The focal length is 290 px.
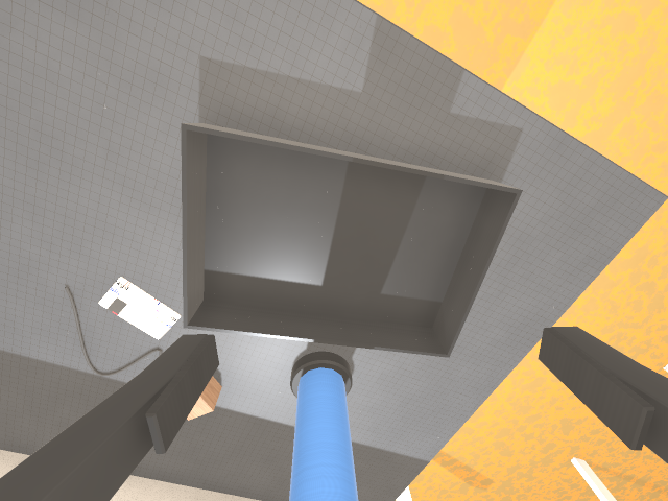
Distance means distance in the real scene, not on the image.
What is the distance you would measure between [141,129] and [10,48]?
0.118 metres

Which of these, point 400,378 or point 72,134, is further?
point 400,378

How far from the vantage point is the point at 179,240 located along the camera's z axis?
343mm

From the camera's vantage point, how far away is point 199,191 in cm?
30.1

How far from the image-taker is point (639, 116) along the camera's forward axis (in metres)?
1.112

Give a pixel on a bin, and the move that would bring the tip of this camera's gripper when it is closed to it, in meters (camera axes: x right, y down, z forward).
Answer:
(332, 242), offset (-0.016, -0.041, 0.254)

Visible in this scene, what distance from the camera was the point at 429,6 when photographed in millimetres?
941

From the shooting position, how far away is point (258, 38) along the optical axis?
0.270m

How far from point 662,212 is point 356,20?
5.702 ft

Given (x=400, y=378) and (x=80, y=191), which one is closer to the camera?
(x=80, y=191)

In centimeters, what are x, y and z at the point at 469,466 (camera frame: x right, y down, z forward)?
(89.4, 142.6, 193.2)

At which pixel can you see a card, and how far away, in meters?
(139, 308), 0.375 meters

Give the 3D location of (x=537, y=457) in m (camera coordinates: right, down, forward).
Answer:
(1.347, 1.374, 1.938)

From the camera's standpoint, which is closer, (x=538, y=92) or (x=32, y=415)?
(x=32, y=415)

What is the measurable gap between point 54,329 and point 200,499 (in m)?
0.388

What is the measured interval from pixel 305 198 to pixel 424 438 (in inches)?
18.45

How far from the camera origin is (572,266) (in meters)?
0.387

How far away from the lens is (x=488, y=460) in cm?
192.2

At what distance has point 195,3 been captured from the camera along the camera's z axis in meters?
0.257
